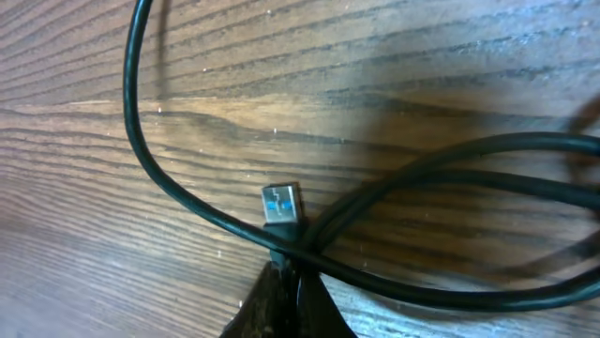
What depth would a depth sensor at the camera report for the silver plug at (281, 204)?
0.108 metres.
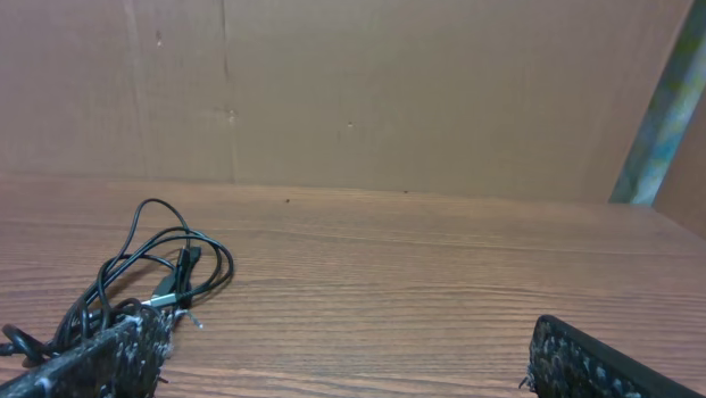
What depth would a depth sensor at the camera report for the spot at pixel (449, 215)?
0.563 metres.
